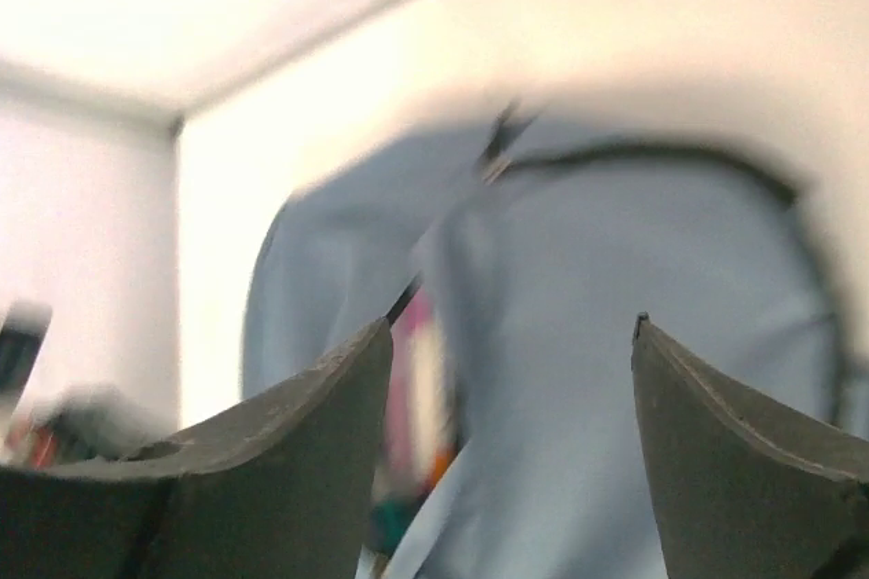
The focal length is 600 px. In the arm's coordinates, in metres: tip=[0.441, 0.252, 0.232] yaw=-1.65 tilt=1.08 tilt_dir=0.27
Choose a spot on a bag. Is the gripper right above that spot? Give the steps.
Bag: at (563, 308)
Going straight down, the gripper lands at: (695, 326)
Error right in the image ≈ -0.070 m
Error up in the image ≈ 0.010 m
Image right, in the arm's axes = (cos(yaw), sin(yaw)) = (cos(-1.65), sin(-1.65)) = (-0.079, -0.997)
Image up, in the arm's axes = (-sin(yaw), cos(yaw)) = (0.997, -0.079)
Move = error right * image right + error up * image up = -0.070 * (-0.079, -0.997) + 0.010 * (0.997, -0.079) = (0.015, 0.069) m
Target = tip + move = (0.441, 0.252) + (0.015, 0.069) = (0.456, 0.321) m
Distance to move = sqrt(0.015^2 + 0.069^2) = 0.071 m
Lined up (within 0.02 m)? 0.071 >= 0.02, so no
